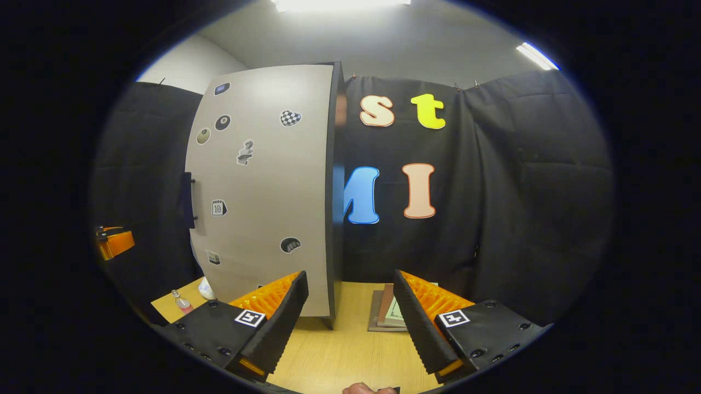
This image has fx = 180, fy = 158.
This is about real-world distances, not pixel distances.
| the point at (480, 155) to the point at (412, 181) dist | 42.5 cm |
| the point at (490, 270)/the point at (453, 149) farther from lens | The point at (453, 149) |
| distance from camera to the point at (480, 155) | 70.8 cm |
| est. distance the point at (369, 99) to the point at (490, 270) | 120.2 cm |
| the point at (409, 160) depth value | 87.9 cm |
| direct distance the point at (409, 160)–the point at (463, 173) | 31.1 cm |
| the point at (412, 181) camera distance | 87.6 cm |
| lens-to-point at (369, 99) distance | 84.3 cm |
